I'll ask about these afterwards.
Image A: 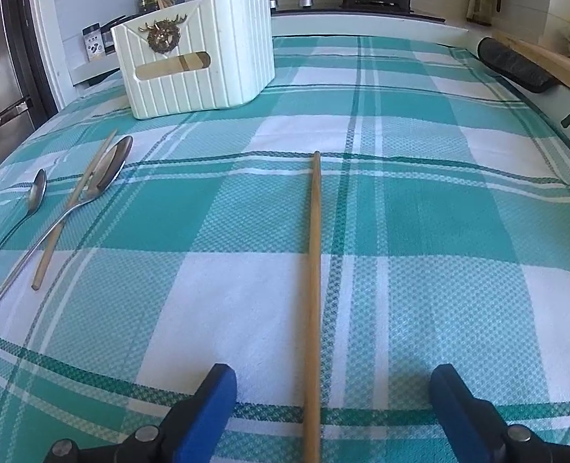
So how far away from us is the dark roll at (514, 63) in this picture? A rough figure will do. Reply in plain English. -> About 309 mm.
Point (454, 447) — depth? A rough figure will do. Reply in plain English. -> About 70 mm from the camera.
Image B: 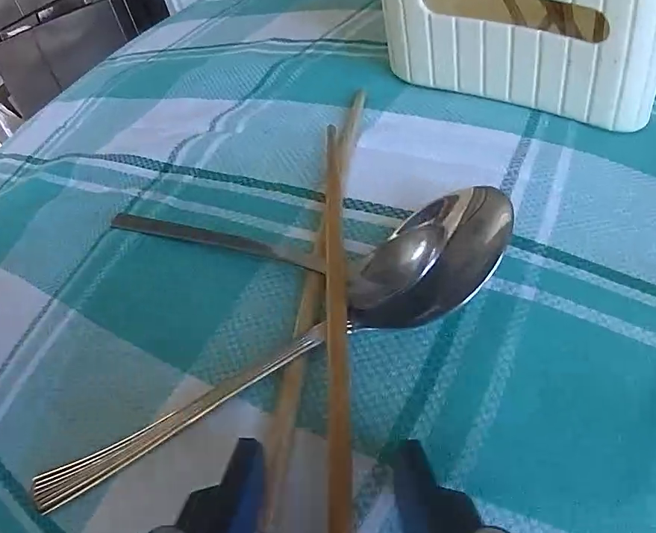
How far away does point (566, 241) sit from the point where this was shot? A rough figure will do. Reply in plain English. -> 163 mm, roughly.
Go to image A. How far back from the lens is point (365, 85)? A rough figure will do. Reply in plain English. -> 341 mm from the camera.
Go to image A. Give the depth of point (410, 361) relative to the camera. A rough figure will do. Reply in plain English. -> Depth: 110 mm.
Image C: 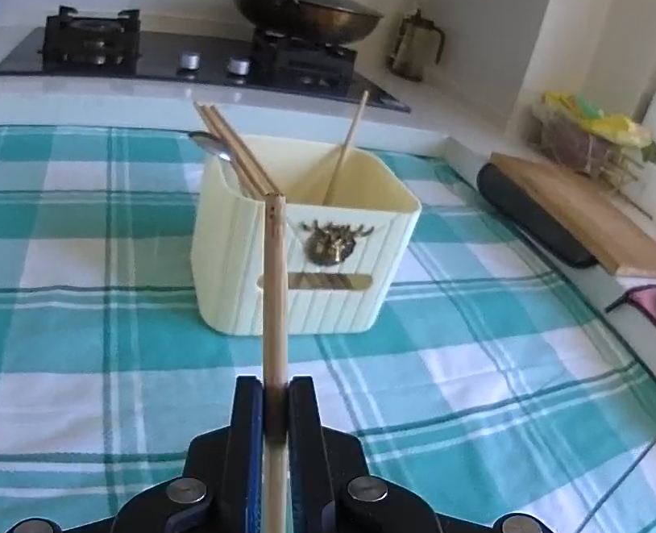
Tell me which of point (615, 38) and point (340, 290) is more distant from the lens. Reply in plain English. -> The more distant is point (615, 38).
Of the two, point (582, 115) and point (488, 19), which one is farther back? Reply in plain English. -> Point (488, 19), it's more distant.
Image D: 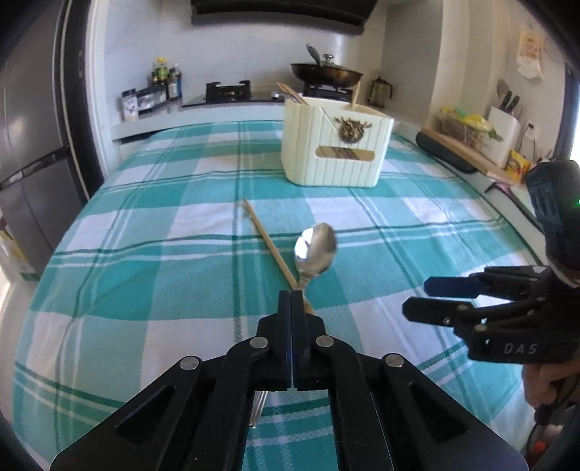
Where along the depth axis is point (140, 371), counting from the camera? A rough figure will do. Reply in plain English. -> Depth: 121 mm.
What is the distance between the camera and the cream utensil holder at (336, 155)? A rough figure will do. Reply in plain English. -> 307 mm from the camera.
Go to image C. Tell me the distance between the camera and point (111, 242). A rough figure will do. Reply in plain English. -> The camera is 447 mm from point (111, 242).
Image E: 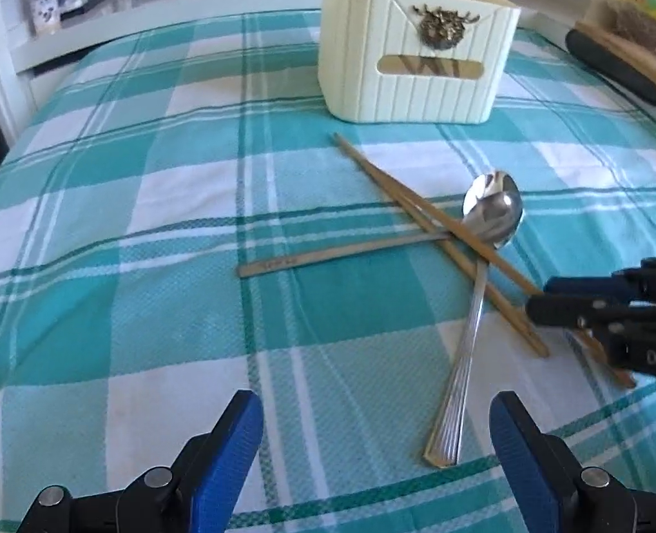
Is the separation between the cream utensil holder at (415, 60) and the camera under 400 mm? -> Yep
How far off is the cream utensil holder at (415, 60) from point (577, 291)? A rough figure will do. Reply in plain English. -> Approximately 221 mm.
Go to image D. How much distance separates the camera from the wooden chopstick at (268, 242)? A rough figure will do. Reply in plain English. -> About 234 mm.
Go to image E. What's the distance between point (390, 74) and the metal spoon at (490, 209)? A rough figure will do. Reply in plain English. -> Straight line: 151 mm.
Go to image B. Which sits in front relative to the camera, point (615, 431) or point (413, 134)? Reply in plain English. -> It's point (615, 431).
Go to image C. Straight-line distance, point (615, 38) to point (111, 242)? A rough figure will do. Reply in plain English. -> About 1096 mm apart.
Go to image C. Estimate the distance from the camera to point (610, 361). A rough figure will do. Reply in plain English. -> Estimated at 509 mm.
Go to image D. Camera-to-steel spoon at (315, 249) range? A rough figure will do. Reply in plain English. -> 208 mm, roughly.
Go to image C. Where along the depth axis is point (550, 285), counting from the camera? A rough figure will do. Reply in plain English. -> 608 mm from the camera.
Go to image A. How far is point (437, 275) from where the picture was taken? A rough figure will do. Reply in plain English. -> Depth: 138 mm.
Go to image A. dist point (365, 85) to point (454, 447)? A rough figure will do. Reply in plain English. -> Estimated: 362 mm.
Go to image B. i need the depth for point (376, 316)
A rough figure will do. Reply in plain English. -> 147 mm, roughly.
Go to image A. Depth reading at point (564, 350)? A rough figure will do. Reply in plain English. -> Around 97 mm.
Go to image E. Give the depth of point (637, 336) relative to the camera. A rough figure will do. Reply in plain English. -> Point (637, 336) sits about 119 mm away.
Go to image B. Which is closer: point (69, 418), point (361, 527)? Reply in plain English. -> It looks like point (361, 527) is nearer.
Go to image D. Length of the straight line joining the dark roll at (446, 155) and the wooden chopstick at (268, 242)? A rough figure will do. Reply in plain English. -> About 585 mm.
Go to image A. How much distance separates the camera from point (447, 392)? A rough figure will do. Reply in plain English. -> 82 mm, roughly.
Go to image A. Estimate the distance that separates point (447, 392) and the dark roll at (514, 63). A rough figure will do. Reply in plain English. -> They're about 444 mm apart.
